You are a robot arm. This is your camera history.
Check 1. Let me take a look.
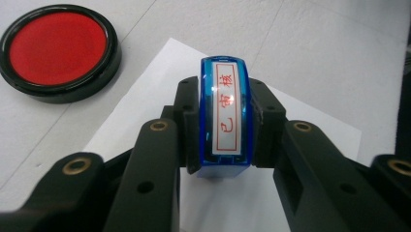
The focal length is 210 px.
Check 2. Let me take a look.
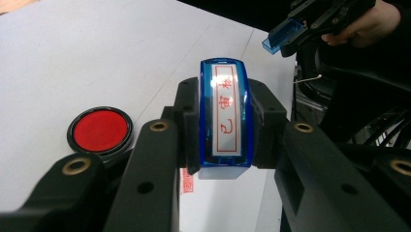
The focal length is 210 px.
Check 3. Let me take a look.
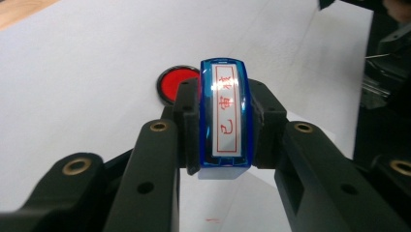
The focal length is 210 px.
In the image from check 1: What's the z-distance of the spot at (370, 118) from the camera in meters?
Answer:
0.145 m
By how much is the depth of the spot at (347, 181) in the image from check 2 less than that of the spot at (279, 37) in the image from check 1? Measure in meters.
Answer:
0.109 m
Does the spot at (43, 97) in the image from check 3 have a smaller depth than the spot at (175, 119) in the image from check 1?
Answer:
No
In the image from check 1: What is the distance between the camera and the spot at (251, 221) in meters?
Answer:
0.115 m
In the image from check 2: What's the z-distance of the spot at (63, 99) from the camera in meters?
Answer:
0.267 m
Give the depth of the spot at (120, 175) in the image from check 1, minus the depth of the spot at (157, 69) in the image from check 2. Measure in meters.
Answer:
-0.264 m
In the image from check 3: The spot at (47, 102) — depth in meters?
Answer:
0.248 m
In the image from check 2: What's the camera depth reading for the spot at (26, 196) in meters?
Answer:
0.194 m
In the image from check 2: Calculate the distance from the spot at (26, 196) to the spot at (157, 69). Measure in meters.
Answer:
0.224 m
